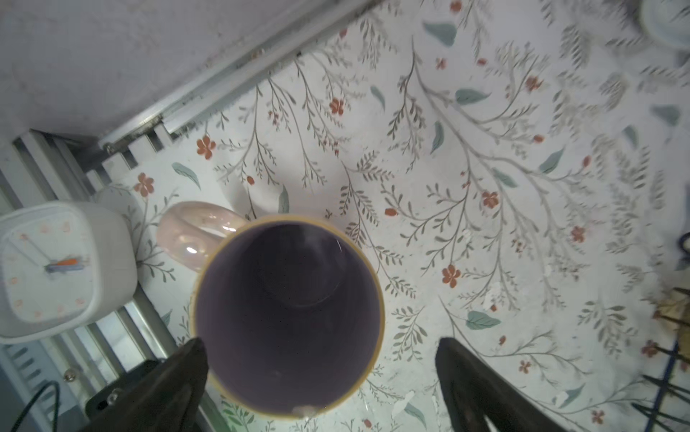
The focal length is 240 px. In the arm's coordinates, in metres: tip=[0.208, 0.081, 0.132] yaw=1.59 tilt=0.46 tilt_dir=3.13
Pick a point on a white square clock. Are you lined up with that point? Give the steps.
White square clock: at (55, 270)
Spot straight below the gripper: (326, 271)
Gap right in the picture ≈ -0.206 m
Gap up in the picture ≈ 0.010 m
Picture right, in the arm's axes = (cos(yaw), sin(yaw)) = (cos(1.59), sin(1.59)) = (-0.019, 1.000)
Picture up, in the arm's axes = (-sin(yaw), cos(yaw)) = (-1.000, -0.019)
Move = gap right × picture right + gap up × picture up = -0.206 × (-0.019, 1.000) + 0.010 × (-1.000, -0.019) = (-0.006, -0.206) m
Goal = tip + move = (0.208, 0.081) + (-0.006, -0.206) = (0.202, -0.125) m
Length of the move = √((-0.006)² + (-0.206)²) = 0.206 m
Lined up (within 0.02 m)? 0.206 ≥ 0.02, so no
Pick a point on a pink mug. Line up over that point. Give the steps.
Pink mug: at (287, 300)
Spot straight below the gripper: (326, 271)
Gap right in the picture ≈ -0.035 m
Gap up in the picture ≈ -0.023 m
Picture right, in the arm's axes = (cos(yaw), sin(yaw)) = (cos(1.59), sin(1.59)) = (-0.019, 1.000)
Picture up, in the arm's axes = (-sin(yaw), cos(yaw)) = (-1.000, -0.019)
Move = gap right × picture right + gap up × picture up = -0.035 × (-0.019, 1.000) + (-0.023) × (-1.000, -0.019) = (0.024, -0.035) m
Goal = tip + move = (0.208, 0.081) + (0.024, -0.035) = (0.232, 0.046) m
Length of the move = √(0.024² + (-0.035)²) = 0.042 m
Lined up before moving (within 0.02 m)? 0.042 ≥ 0.02, so no
